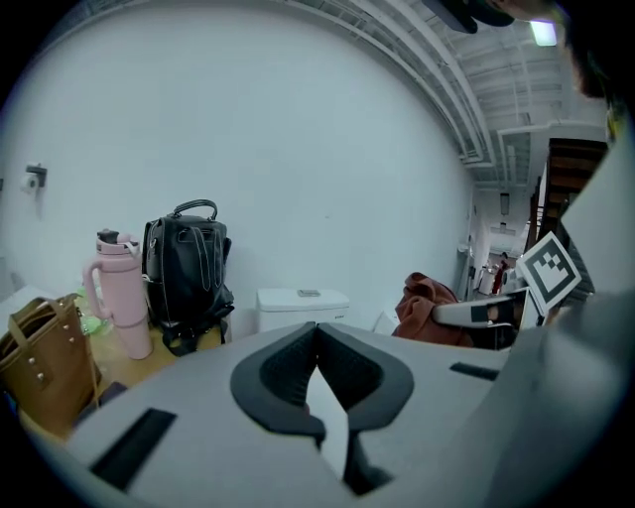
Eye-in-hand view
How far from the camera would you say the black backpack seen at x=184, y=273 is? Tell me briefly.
It's about 0.288 metres away.

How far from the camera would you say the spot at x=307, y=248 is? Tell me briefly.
It's about 0.692 metres away.

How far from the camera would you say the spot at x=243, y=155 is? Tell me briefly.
It's about 0.508 metres away.

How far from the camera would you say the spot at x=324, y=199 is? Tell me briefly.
It's about 0.695 metres away.

